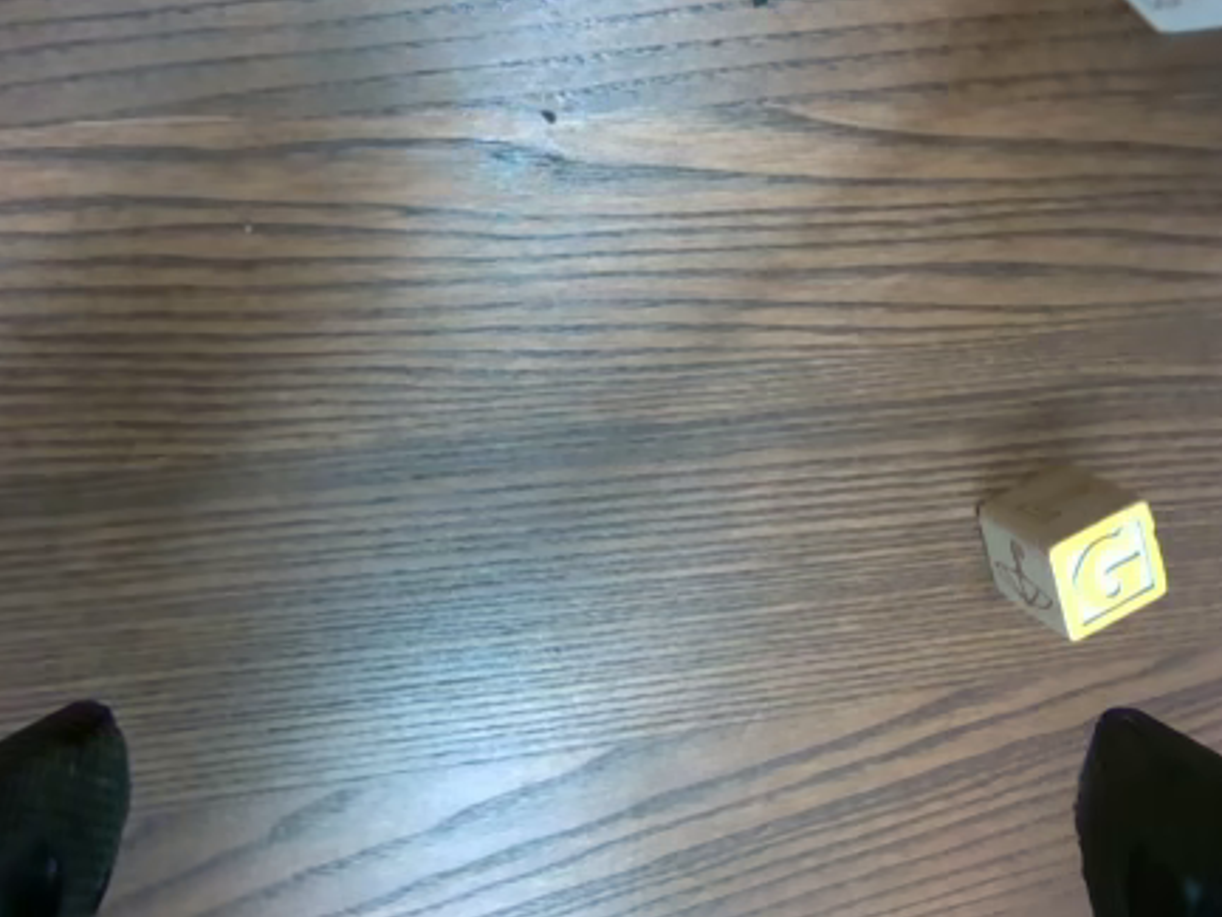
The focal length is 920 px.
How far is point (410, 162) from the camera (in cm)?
19.7
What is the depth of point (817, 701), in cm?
25.9
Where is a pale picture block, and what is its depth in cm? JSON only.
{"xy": [1068, 529], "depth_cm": 22.8}
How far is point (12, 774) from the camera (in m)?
0.077
